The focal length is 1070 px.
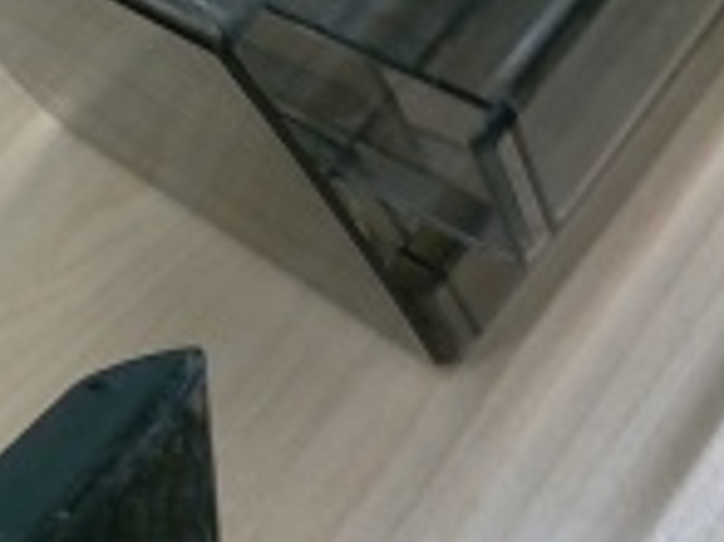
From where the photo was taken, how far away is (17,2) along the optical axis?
194 millimetres

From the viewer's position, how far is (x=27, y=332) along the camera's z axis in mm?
261

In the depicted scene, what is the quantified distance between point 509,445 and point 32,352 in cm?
11.7

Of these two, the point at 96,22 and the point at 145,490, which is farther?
the point at 96,22

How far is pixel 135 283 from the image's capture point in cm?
25.8

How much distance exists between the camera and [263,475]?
22.4 centimetres

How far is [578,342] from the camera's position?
0.22 metres

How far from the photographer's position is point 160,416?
0.292 ft

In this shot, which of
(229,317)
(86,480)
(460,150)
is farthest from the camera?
(229,317)

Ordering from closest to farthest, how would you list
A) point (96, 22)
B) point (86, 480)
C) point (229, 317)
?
point (86, 480), point (96, 22), point (229, 317)

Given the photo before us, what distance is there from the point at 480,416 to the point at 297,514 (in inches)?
1.66

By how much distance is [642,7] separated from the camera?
13.3 centimetres

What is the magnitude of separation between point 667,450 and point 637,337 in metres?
0.03

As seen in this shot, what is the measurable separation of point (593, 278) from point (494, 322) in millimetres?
23

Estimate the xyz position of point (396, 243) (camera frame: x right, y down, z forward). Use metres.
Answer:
(0.006, -0.004, 0.185)

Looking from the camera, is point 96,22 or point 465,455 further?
point 465,455

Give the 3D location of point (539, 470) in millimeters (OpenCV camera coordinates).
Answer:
(35, 39, 206)

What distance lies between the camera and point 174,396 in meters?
0.09

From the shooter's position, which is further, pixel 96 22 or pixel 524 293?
pixel 524 293

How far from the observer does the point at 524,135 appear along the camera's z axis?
0.407 feet

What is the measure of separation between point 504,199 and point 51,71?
131mm

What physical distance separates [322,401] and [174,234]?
0.06 meters

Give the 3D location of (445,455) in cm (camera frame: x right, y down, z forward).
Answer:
(1.7, 3.7, 21.3)
